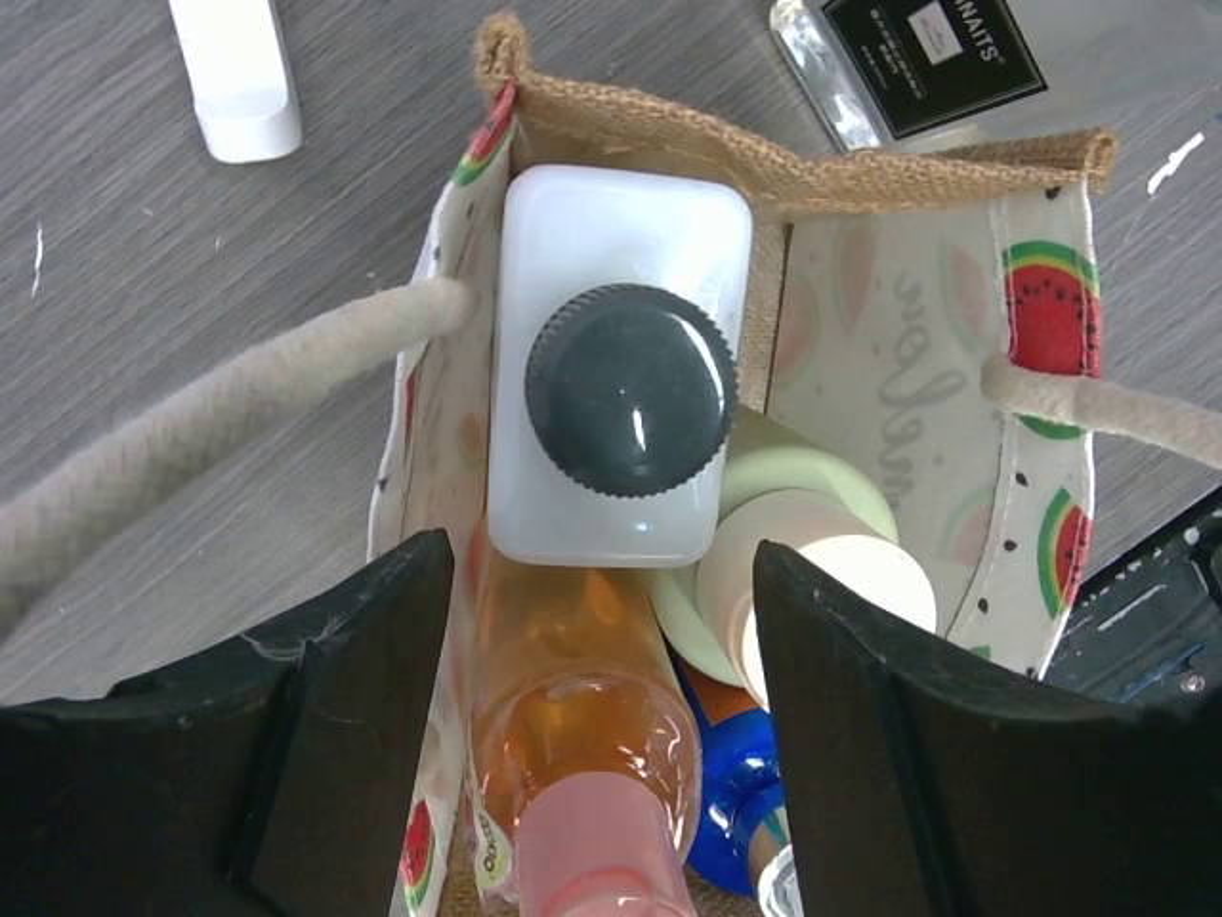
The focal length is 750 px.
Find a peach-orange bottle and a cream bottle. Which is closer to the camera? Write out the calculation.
Peach-orange bottle: at (583, 726), depth ≈ 15.0 cm
Cream bottle: at (791, 495), depth ≈ 18.4 cm
Comparison: 15.0 < 18.4
Closer to the camera: peach-orange bottle
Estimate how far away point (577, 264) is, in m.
0.132
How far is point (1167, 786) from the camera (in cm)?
4.3
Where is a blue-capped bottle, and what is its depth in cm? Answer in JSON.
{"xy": [739, 854], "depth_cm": 19.4}
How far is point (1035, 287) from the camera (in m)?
0.174
